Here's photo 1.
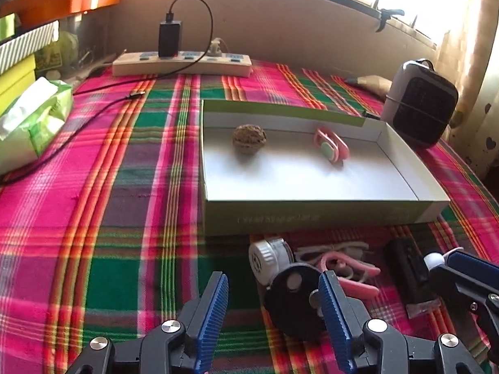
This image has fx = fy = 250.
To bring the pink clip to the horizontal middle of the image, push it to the left.
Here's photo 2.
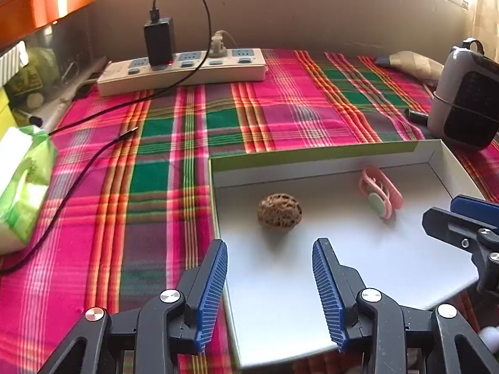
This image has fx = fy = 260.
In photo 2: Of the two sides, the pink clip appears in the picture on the right.
